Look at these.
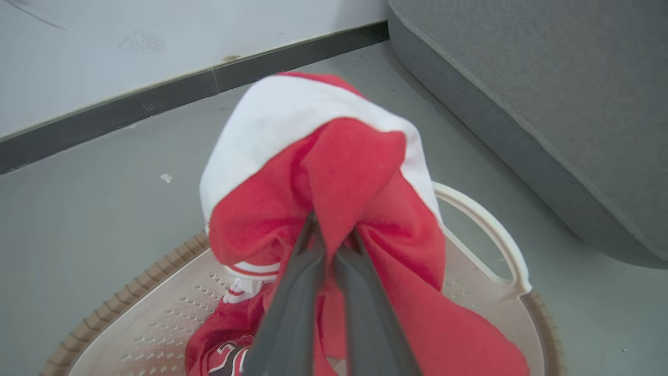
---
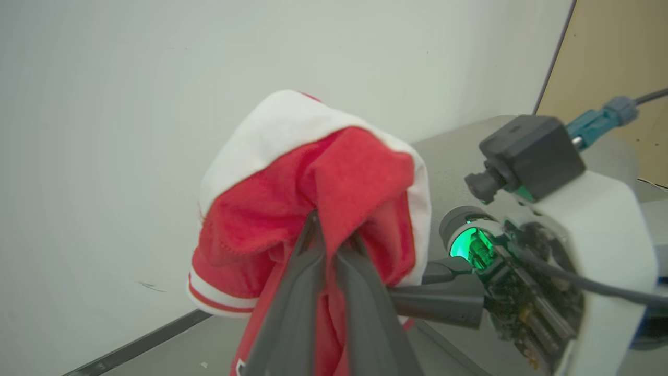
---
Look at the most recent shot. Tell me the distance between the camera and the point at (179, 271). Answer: The camera sees the point at (179, 271) at a depth of 54.6 centimeters.
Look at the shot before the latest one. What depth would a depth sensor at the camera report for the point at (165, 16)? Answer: The point at (165, 16) is at a depth of 30.4 centimeters.
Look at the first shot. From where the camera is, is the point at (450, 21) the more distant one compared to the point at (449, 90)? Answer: nope
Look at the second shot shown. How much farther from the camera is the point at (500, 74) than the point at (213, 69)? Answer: The depth of the point at (500, 74) exceeds that of the point at (213, 69) by 67.9 centimeters.
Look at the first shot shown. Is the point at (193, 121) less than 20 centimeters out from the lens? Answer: nope
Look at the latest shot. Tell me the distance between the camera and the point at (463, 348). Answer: Seen from the camera, the point at (463, 348) lies at a depth of 46.2 centimeters.
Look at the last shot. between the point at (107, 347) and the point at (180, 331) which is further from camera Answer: Of the two, the point at (107, 347) and the point at (180, 331), the farther is the point at (180, 331).
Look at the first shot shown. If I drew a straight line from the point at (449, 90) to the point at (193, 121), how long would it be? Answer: Measured point to point, the point at (449, 90) and the point at (193, 121) are 39.0 centimeters apart.
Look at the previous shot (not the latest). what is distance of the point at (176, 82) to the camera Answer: Relative to the camera, the point at (176, 82) sits at a depth of 37.5 centimeters.
